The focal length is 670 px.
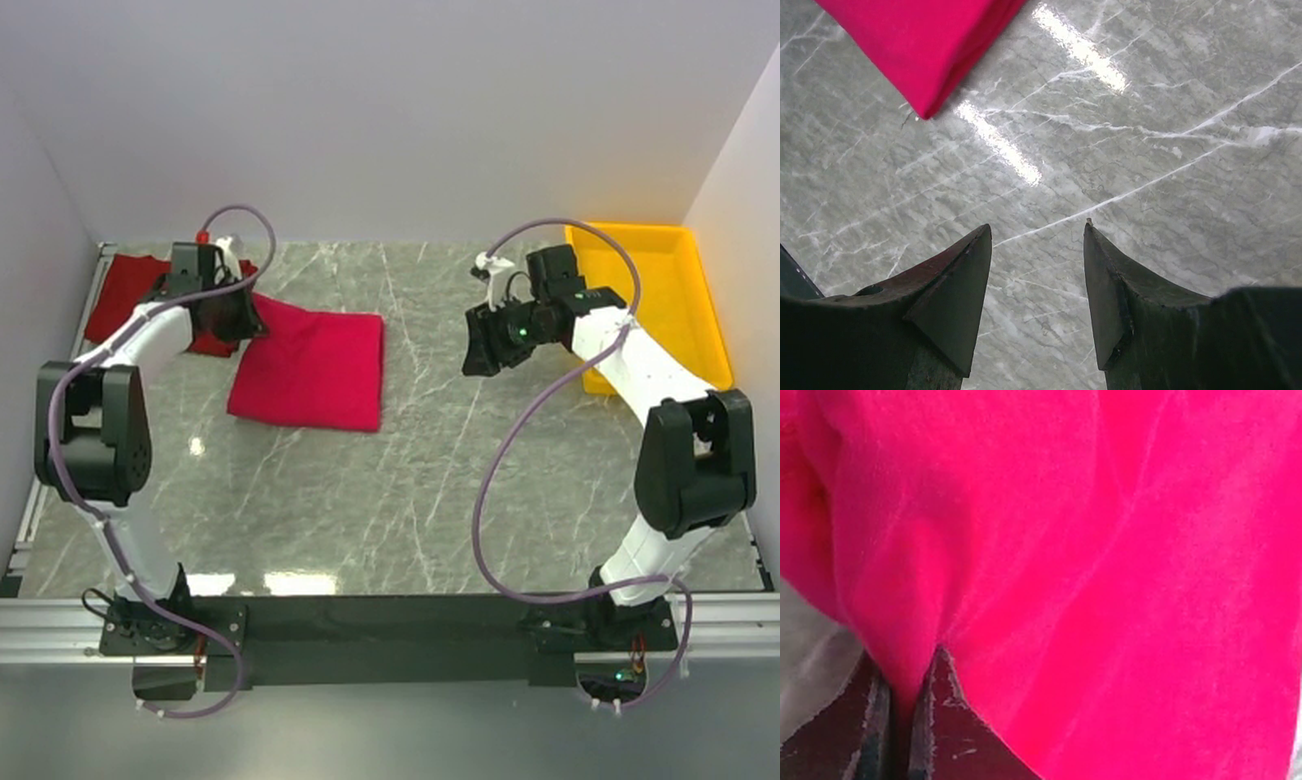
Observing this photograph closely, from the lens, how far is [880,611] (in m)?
0.125

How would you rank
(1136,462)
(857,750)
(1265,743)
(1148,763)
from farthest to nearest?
1. (1265,743)
2. (1148,763)
3. (1136,462)
4. (857,750)

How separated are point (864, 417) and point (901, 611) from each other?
1.50 inches

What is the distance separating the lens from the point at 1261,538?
11.71 inches

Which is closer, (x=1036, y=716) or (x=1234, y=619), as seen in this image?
(x=1036, y=716)

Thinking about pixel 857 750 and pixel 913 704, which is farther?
pixel 913 704

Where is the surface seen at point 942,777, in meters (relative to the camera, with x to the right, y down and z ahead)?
(-0.012, 0.023, 0.077)

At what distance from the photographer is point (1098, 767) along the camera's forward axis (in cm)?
27.1

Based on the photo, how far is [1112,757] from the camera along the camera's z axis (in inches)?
10.80

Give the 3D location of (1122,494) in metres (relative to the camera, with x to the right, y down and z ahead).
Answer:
(0.028, -0.032, 0.240)

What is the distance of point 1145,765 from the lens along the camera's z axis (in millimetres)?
285

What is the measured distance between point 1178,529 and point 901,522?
0.531 ft

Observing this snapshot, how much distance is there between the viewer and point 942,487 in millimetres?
132

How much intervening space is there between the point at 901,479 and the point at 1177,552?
0.164 m

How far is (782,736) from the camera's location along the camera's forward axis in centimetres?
21.4

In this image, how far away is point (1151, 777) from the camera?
28.9cm

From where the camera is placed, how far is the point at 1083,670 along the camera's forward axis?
25.5cm

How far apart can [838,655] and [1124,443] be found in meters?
0.122

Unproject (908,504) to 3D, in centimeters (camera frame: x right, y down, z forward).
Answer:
(-2.6, -1.6, 12.8)

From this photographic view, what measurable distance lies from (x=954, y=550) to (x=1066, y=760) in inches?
5.75

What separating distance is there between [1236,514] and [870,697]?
0.699ft

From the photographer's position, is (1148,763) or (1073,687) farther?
(1148,763)

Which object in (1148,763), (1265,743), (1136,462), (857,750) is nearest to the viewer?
(857,750)
